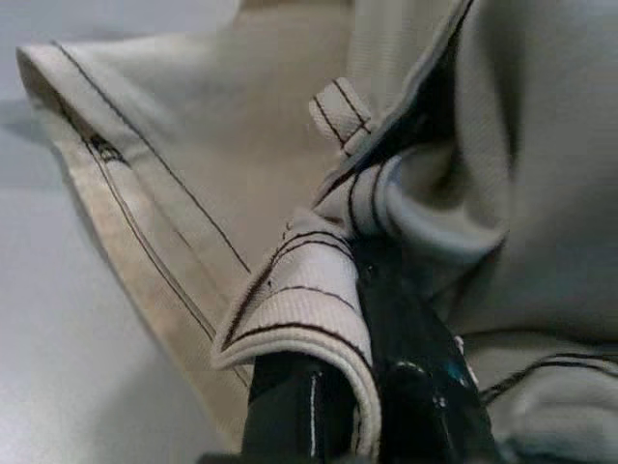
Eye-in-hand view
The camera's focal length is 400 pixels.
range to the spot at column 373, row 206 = 8 cm.
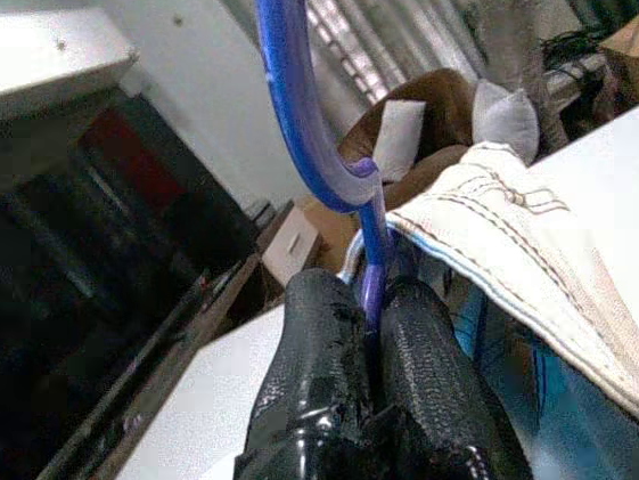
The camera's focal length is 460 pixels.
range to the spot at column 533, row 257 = 10 cm.
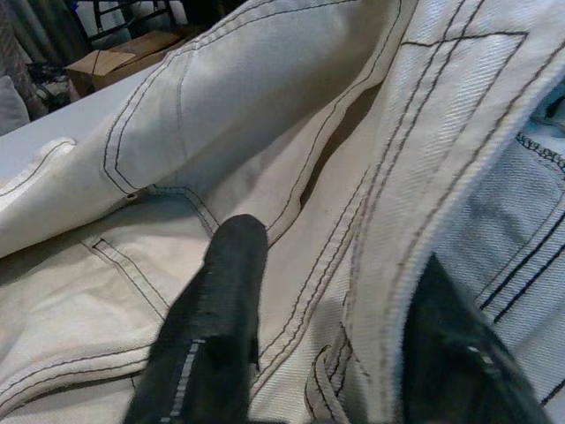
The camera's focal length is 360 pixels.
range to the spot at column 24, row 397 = 15 cm.
